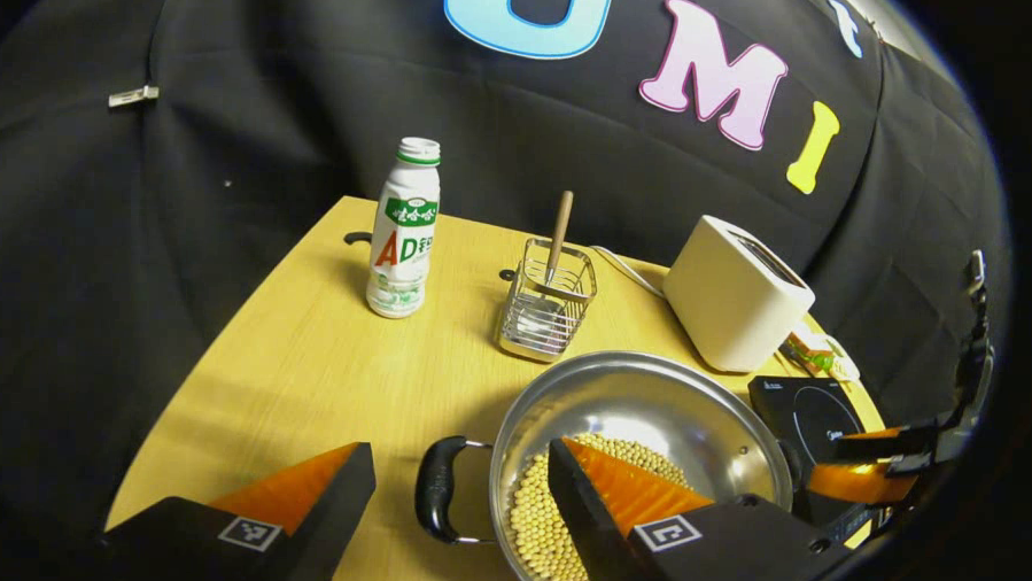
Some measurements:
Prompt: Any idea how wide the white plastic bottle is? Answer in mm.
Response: 55 millimetres

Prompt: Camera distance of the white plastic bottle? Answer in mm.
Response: 319 millimetres

